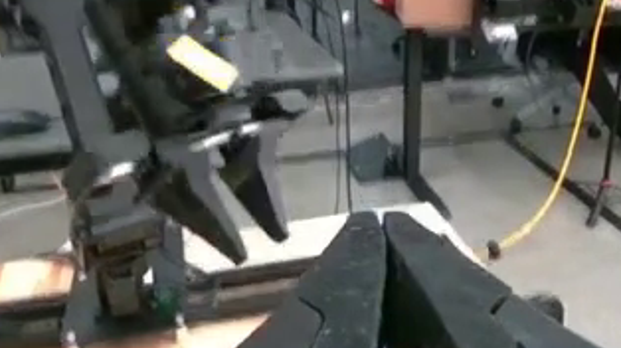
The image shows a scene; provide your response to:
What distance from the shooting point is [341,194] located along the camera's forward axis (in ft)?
9.10

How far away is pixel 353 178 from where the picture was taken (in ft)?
9.65

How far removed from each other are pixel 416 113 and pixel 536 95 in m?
1.21

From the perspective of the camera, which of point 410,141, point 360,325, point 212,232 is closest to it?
point 360,325

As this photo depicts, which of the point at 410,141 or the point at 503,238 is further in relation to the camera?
the point at 410,141

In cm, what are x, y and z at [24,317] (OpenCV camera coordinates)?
(-30.2, 15.1, 69.4)

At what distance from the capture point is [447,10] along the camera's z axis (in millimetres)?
2333

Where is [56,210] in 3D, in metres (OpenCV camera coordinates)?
(-1.073, 0.151, 2.745)

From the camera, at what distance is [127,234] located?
639 mm

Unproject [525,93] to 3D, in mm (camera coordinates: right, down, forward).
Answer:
(1263, -472, 3697)

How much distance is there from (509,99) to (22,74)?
2.98m

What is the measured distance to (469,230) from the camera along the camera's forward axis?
2.51m

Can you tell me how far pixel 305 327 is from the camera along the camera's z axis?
0.218 feet

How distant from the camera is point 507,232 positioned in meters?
2.48

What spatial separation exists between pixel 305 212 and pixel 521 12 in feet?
3.74

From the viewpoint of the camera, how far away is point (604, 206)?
8.661 ft

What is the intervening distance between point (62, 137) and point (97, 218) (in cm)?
46.0

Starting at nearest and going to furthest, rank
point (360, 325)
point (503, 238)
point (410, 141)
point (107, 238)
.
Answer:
1. point (360, 325)
2. point (107, 238)
3. point (503, 238)
4. point (410, 141)

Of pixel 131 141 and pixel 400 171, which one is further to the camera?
pixel 400 171

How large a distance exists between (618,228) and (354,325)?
2.70 m

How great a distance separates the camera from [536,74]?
3.61m

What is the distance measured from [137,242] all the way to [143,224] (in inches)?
1.05

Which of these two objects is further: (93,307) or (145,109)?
(93,307)
